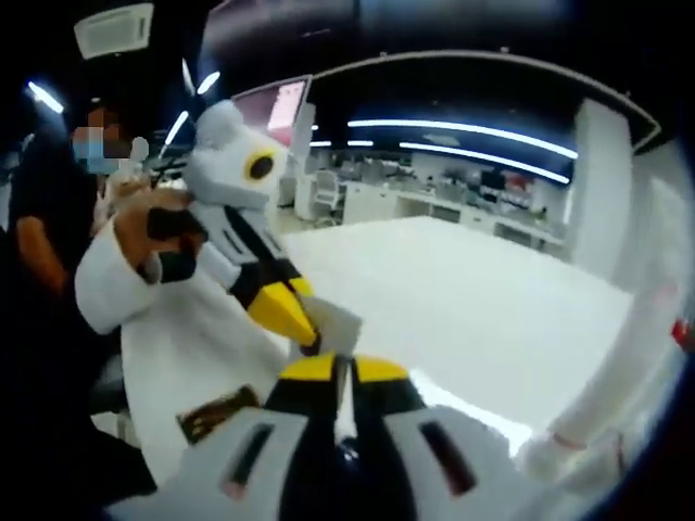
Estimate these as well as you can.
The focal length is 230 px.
The distance between the lens and point 496,334 is 219 millimetres.
The distance between the lens and point 328,70 is 2819 millimetres.
The distance between the lens and point 241,151 is 139 millimetres.
The distance between the lens and point 304,236 is 506 millimetres.
The distance between the lens and point 478,299 is 303 millimetres.
The distance between the lens and point 203,322 is 190 millimetres.
